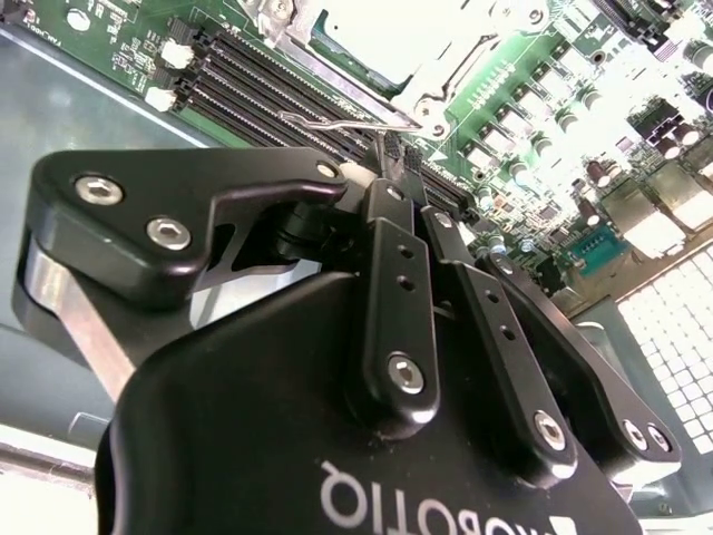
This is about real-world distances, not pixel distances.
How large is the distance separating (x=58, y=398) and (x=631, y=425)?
5.06 inches

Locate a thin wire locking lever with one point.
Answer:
[337, 125]

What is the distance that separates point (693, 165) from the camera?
0.193 metres

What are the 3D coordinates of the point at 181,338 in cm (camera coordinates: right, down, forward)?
(-2.7, 1.1, 6.8)

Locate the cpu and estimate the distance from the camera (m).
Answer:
[373, 29], 0.164 m

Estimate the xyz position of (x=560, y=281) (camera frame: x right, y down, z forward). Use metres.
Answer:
(0.107, 0.008, 0.228)

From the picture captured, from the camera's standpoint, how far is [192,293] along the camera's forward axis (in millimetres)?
80

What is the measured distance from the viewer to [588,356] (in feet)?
0.358

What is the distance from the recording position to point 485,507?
6.6cm

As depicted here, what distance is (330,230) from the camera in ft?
0.394

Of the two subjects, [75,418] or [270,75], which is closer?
[75,418]

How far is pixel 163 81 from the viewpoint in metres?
0.170

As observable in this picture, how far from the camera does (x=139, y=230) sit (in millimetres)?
73

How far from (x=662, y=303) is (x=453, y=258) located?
13.4cm

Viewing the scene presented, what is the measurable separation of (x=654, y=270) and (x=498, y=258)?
4.61 inches

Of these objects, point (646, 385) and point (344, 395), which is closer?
point (344, 395)

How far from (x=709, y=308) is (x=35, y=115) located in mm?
269

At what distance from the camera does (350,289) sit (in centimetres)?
9.4

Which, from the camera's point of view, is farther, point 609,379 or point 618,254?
point 618,254
